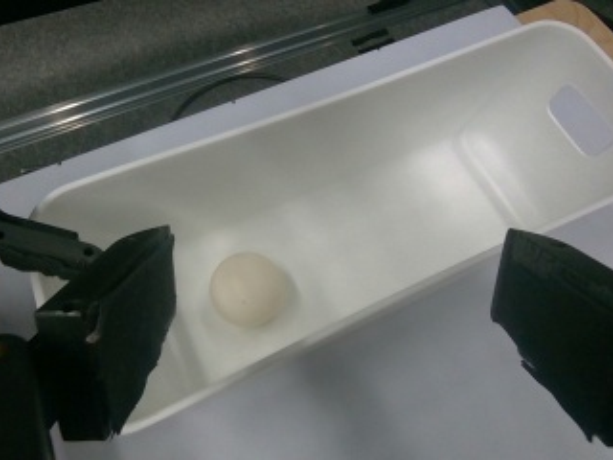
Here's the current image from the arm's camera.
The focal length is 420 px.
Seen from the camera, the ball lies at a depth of 24.7 cm.
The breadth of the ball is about 4.6 cm.
